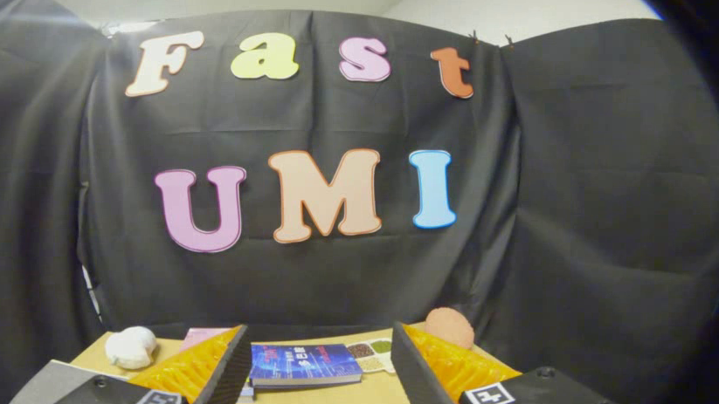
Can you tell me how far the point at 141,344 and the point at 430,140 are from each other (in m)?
1.172

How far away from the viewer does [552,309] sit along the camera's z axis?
77.2cm

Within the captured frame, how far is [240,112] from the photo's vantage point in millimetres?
820

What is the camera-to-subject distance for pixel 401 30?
3.124ft

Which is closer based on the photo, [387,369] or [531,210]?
[387,369]

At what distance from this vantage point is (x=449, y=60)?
993mm

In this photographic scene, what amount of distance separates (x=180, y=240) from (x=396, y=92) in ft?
3.080

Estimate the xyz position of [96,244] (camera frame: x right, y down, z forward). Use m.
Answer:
(-0.922, 0.158, 0.683)

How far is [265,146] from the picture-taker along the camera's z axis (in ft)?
2.774

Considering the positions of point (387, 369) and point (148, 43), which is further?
point (148, 43)

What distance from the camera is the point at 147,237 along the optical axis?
2.545 ft

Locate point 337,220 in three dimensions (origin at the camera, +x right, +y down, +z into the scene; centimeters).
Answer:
(-6.9, 6.7, 91.5)

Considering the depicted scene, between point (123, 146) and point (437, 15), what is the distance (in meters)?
1.813

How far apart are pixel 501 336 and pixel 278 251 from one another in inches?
38.05

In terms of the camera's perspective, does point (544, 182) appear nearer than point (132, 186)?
No

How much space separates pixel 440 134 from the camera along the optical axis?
38.96 inches

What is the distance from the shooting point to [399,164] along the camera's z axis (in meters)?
0.957

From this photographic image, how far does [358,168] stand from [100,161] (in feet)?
3.020

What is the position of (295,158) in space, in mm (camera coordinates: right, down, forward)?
(-196, -159, 870)

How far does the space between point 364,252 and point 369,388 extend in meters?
0.509

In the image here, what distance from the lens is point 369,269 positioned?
0.940m
